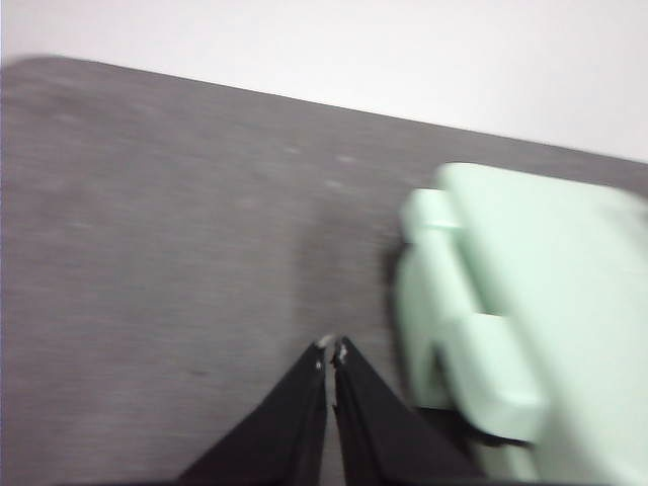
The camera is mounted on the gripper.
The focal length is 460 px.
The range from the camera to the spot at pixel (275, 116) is 60 centimeters.
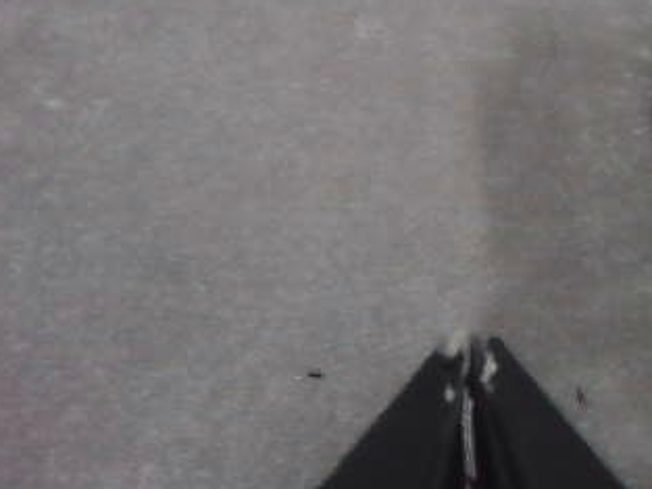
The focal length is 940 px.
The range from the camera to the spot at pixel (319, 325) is 28 centimeters.
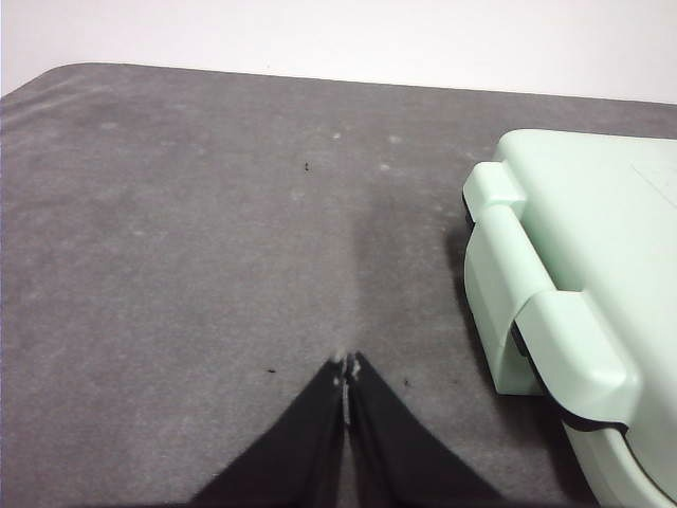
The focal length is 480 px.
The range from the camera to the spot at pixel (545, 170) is 28 centimeters.
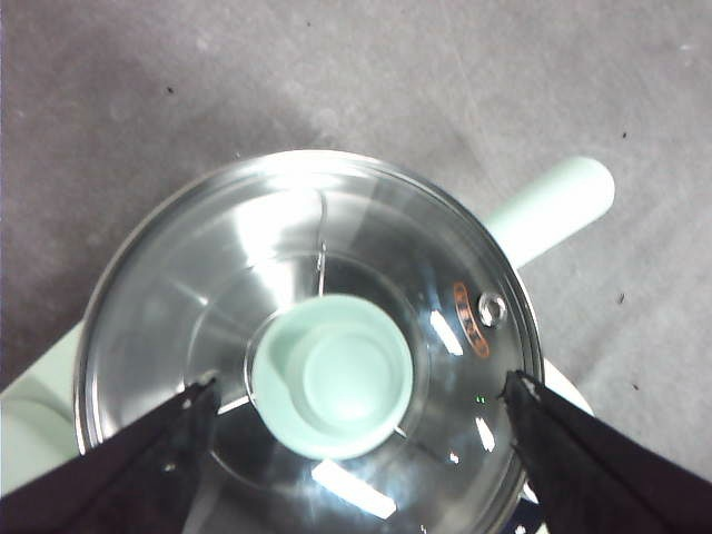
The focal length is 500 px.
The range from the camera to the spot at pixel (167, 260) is 18 centimeters.
